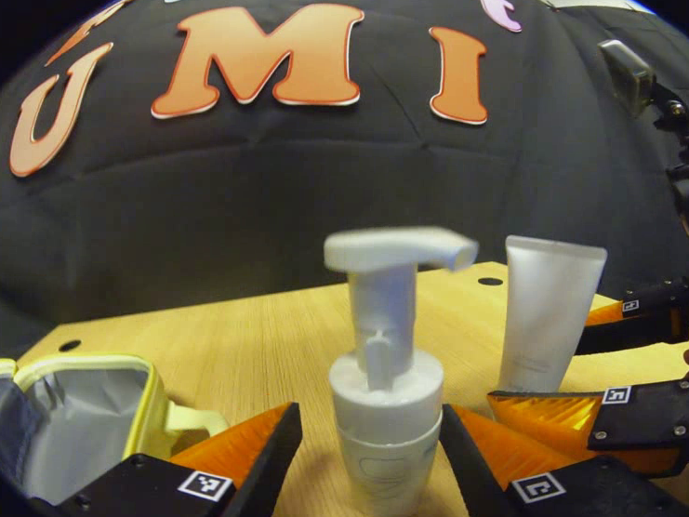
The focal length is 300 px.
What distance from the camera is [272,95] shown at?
446 millimetres

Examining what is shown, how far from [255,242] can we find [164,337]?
252 millimetres

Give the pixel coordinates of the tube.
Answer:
(549, 311)

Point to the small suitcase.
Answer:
(76, 409)

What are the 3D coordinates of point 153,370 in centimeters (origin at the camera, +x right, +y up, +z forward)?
(-16.6, -10.1, 19.9)

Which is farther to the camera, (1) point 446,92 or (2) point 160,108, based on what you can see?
(1) point 446,92

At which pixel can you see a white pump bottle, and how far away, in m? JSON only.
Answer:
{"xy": [385, 414], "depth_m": 0.091}

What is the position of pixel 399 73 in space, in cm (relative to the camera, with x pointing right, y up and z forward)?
(9.7, 43.4, 49.2)

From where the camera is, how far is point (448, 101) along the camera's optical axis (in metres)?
0.505

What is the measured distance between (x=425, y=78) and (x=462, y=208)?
33.1 cm

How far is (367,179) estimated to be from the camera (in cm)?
56.1

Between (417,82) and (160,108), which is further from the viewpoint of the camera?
(417,82)

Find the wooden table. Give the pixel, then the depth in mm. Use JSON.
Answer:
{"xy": [243, 338], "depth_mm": 411}

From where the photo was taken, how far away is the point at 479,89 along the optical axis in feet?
1.669

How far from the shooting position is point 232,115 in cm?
44.1

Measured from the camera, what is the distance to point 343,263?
8.9 cm

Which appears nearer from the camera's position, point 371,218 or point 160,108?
point 160,108

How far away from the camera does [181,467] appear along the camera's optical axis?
6.3 centimetres

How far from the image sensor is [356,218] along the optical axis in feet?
1.894

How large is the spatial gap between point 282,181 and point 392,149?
0.224 metres

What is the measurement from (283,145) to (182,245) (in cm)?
26.9
